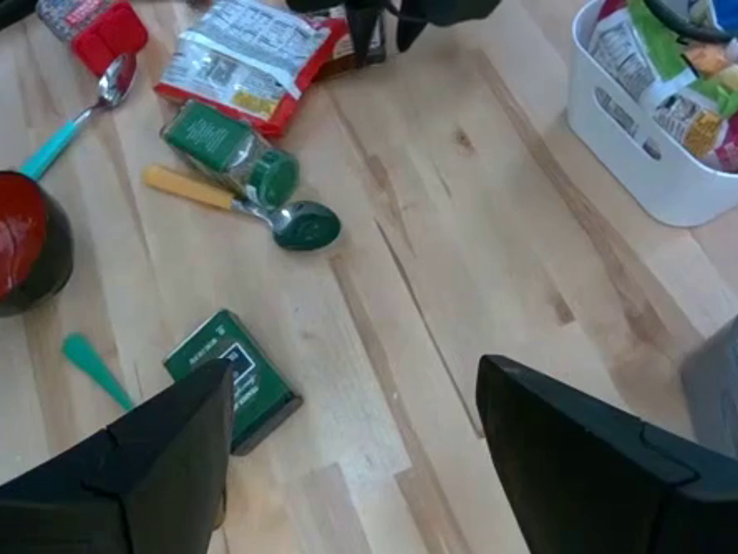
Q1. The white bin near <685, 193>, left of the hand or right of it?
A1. right

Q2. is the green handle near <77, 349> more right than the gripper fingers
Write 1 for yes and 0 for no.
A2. 0

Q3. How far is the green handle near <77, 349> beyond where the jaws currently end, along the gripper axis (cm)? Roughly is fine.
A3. 29

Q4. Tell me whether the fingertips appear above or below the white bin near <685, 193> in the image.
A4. below

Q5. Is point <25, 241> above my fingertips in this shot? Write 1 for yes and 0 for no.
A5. 1

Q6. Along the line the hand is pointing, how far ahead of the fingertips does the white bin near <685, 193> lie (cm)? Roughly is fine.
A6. 21

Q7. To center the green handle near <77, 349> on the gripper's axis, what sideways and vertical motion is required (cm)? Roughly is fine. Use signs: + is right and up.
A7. -20, -13

